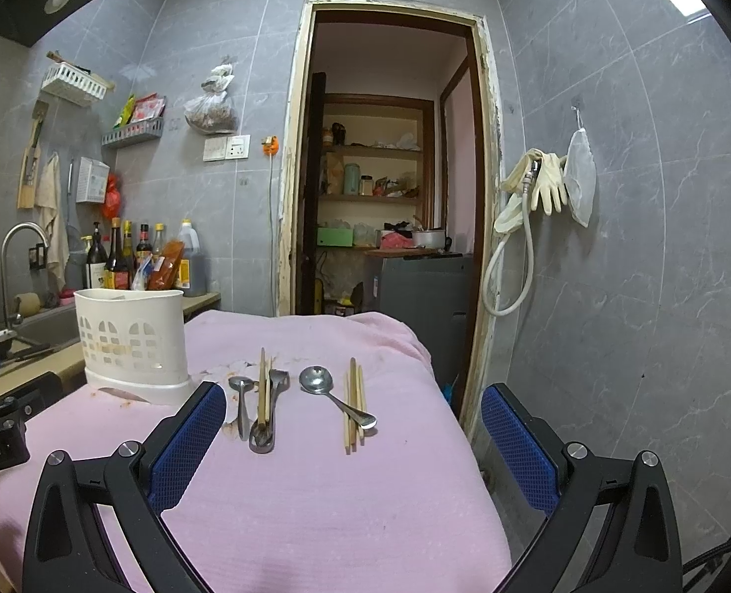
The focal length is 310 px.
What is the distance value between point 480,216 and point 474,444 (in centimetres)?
92.1

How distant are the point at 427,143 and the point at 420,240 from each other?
3.126 feet

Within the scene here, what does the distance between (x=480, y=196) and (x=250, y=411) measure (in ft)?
3.484

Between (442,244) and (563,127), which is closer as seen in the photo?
(563,127)

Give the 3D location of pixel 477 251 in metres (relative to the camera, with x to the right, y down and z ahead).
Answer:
(0.425, -0.171, 1.098)

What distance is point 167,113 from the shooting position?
82.4cm

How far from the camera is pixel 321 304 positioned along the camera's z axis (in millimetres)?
2083

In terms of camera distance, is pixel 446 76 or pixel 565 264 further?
pixel 446 76

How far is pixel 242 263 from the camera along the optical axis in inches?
37.54

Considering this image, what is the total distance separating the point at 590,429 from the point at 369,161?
2.219m

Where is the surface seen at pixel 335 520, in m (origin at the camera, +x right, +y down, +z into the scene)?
(-0.019, 0.160, 0.173)

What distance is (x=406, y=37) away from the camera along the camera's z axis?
143.8 centimetres

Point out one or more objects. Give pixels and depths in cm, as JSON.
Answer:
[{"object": "table", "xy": [334, 500], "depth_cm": 19.4}, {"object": "big spoon", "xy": [316, 379], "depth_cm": 37.6}, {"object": "small spoon", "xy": [243, 401], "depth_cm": 32.3}, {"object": "fork", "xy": [279, 379], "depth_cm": 38.0}]

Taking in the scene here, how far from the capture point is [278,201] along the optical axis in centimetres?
93.1

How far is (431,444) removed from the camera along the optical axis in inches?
10.52

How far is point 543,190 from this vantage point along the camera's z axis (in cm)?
70.7

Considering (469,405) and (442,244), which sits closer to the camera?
(469,405)

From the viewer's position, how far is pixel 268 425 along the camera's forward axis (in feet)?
0.923
